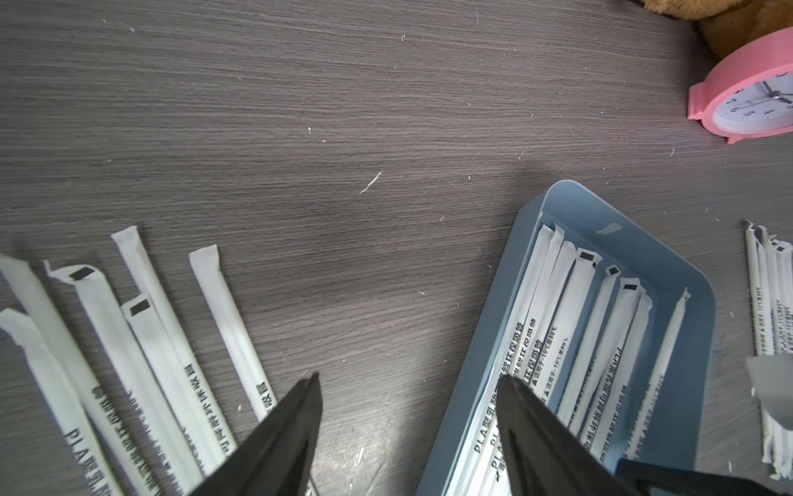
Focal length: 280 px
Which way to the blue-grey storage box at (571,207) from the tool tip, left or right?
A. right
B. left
A.
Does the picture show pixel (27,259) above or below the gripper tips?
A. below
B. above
B.
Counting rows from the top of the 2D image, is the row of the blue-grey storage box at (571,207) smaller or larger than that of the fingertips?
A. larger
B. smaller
B.
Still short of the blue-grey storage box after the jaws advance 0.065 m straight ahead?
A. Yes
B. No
A.
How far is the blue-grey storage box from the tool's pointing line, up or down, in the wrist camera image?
0.009 m up
